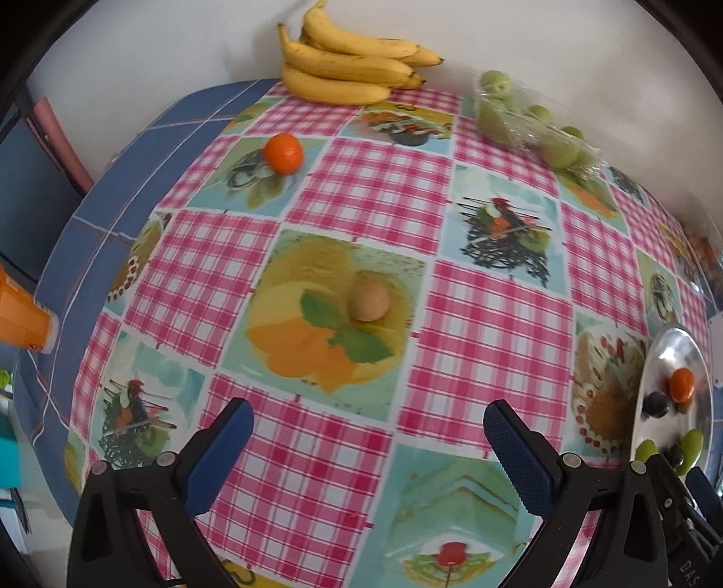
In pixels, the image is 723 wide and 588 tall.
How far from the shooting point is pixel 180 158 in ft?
0.844

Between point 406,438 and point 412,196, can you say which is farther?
point 412,196

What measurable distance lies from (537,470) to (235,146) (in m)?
0.371

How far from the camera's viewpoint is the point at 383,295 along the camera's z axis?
0.165 metres

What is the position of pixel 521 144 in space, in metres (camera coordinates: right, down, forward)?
(0.175, -0.196, 0.233)

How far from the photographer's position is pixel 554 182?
9.14 inches

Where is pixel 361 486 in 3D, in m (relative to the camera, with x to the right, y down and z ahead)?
(-0.003, 0.099, 0.142)

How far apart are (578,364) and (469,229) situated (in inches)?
5.53

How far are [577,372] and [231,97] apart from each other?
596 mm

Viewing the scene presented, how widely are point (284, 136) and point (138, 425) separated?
0.269 metres

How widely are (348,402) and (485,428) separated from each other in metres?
0.085

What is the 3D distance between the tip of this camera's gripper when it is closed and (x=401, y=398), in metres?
0.040

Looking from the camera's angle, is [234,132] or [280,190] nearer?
[280,190]

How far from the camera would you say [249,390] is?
0.533ft

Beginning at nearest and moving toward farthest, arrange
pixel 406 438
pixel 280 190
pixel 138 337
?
pixel 406 438 < pixel 138 337 < pixel 280 190

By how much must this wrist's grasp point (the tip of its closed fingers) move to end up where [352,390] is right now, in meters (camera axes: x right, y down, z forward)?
(-0.008, 0.009, 0.033)

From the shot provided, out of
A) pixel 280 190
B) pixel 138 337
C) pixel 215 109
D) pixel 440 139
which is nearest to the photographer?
pixel 138 337

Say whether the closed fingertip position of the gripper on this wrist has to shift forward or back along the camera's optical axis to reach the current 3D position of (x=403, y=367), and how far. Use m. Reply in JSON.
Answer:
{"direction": "forward", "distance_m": 0.039}

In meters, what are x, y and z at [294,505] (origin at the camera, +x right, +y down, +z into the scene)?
(-0.043, 0.113, 0.136)

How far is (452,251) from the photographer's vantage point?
0.653 ft

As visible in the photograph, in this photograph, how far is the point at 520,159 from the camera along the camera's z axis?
244 millimetres

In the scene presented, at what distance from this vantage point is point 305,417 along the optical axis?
0.157 m

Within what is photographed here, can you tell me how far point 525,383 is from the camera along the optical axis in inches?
6.45

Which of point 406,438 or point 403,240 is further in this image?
point 403,240

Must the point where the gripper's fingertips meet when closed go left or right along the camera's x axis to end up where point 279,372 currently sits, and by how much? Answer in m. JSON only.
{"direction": "left", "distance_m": 0.055}

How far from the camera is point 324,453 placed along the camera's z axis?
149 millimetres

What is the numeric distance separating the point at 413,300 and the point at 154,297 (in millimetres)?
212
